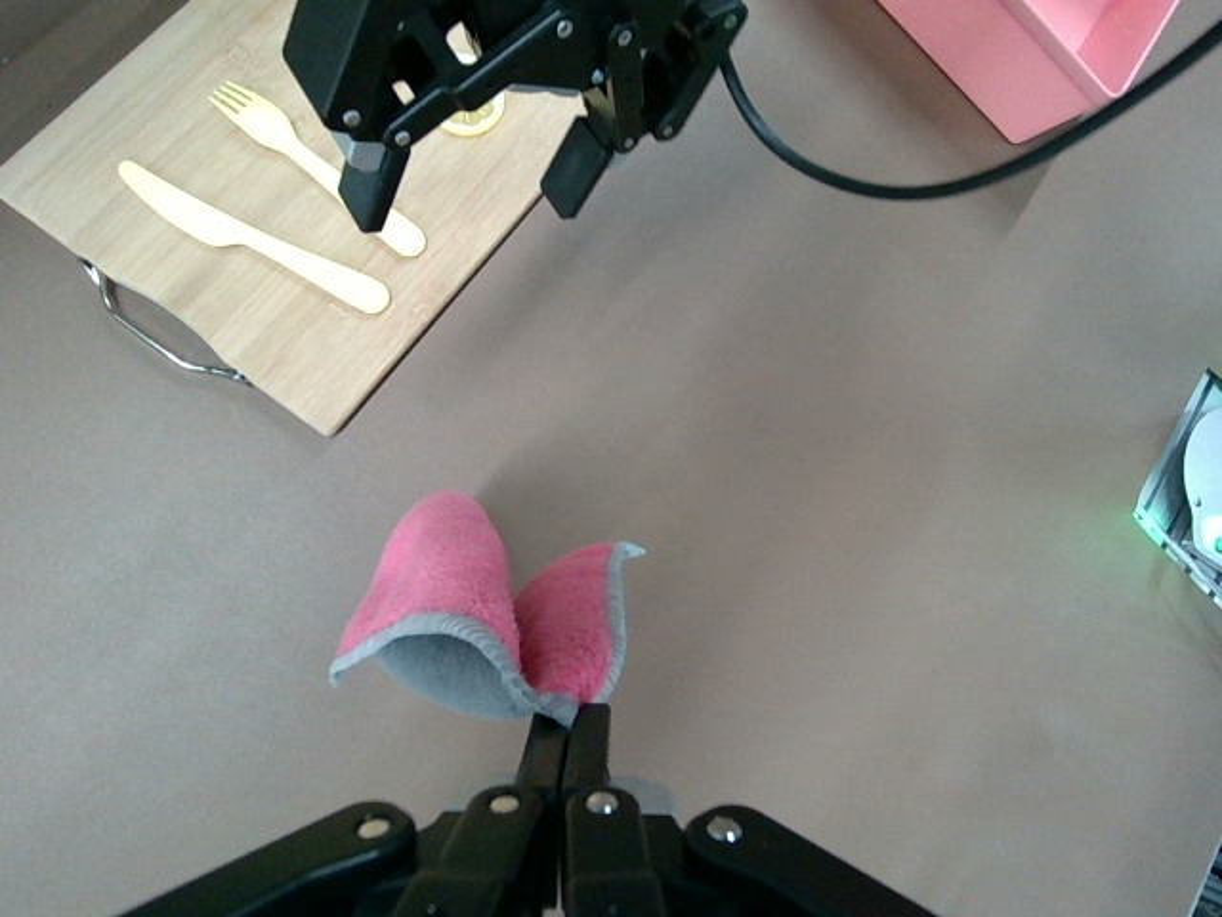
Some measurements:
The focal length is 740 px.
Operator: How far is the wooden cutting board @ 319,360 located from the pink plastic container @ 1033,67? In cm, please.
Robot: ~64.9 cm
